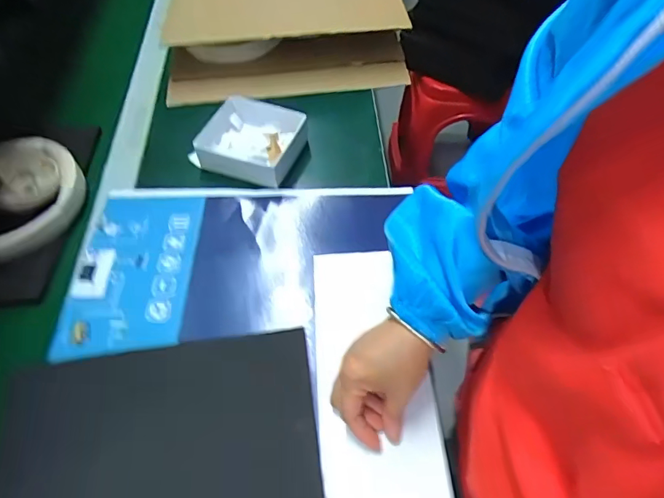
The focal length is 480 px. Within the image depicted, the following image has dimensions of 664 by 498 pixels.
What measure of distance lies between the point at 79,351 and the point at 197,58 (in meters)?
0.424

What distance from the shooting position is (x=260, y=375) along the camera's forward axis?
41.6 cm

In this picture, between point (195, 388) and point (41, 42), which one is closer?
point (195, 388)

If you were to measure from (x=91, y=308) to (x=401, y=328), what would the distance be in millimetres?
303

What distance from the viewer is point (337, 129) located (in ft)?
2.199

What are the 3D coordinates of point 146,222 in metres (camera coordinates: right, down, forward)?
(-0.203, -0.029, 0.522)

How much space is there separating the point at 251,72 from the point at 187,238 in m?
0.284

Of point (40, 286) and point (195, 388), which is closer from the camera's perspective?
point (195, 388)

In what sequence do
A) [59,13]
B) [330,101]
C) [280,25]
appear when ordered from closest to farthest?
[330,101]
[59,13]
[280,25]

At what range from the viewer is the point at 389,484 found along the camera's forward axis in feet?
1.253

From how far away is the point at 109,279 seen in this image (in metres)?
0.479

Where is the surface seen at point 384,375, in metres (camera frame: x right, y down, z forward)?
(0.040, 0.097, 0.363)

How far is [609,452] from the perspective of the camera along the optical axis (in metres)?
0.182

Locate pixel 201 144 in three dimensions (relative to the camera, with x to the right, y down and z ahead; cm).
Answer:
(-14.8, -11.8, 53.8)

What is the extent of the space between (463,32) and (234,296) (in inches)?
29.64

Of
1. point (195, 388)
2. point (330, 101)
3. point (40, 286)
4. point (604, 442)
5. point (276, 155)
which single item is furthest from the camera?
point (330, 101)

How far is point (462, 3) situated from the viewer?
920 mm

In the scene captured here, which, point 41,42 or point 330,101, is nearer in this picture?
point 330,101

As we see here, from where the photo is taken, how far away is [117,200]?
1.760 feet

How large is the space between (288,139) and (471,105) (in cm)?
73.0

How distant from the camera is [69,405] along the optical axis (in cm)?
38.9

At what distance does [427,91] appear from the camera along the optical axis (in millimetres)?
1153

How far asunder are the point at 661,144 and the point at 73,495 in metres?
0.427
